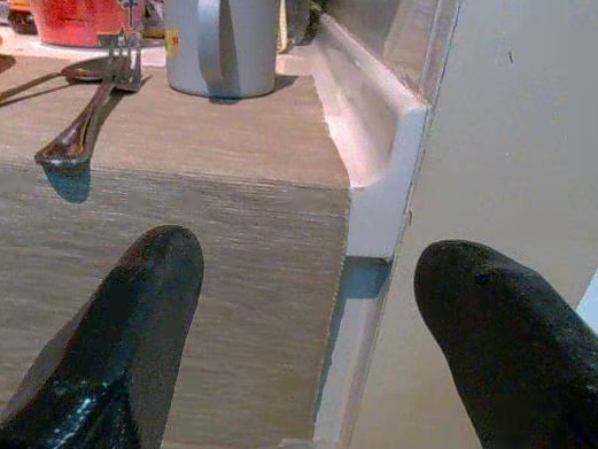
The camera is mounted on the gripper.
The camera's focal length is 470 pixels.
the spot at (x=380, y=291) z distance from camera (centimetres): 23.4
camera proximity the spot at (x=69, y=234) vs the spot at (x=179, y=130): spot at (x=69, y=234)
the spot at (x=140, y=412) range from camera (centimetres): 6.3
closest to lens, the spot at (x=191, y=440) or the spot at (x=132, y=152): spot at (x=132, y=152)
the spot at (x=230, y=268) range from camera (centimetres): 21.8
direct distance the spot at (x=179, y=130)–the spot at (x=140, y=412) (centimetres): 19.9
